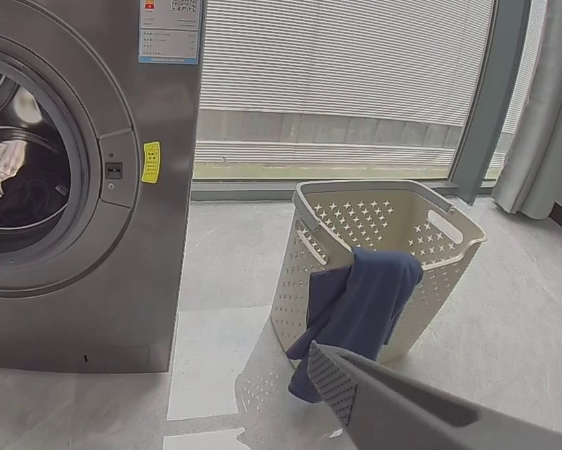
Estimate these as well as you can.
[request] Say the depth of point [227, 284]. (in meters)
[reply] Approximately 0.940 m.
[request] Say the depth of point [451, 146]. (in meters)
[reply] Approximately 1.797 m.
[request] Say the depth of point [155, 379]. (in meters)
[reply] Approximately 0.646 m.
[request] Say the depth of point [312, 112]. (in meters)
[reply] Approximately 1.344 m.
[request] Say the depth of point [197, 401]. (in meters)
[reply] Approximately 0.640 m.
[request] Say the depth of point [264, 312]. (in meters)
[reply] Approximately 0.890 m.
